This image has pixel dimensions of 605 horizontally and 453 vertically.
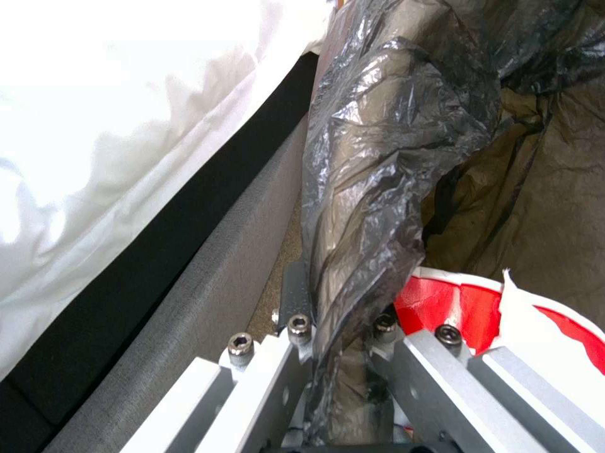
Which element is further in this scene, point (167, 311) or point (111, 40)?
point (167, 311)

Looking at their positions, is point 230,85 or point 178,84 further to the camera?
point 230,85

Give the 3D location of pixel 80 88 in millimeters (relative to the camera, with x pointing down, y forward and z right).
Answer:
(-72, 207, -150)

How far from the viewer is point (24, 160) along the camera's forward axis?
7.37 inches

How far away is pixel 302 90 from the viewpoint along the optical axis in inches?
24.39

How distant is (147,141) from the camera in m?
0.256

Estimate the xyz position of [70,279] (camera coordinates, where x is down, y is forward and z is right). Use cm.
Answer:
(2.9, 23.5, -17.7)

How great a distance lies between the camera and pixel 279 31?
0.397 metres

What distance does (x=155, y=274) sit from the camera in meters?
0.362

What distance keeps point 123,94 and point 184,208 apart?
0.159 metres

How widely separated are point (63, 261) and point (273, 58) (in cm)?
29.2

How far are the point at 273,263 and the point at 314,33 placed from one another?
33.8 cm

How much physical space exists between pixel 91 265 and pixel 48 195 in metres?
0.062

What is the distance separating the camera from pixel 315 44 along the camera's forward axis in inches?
22.10

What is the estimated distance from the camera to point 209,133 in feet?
1.091

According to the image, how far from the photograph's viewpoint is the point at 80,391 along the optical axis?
1.017 ft
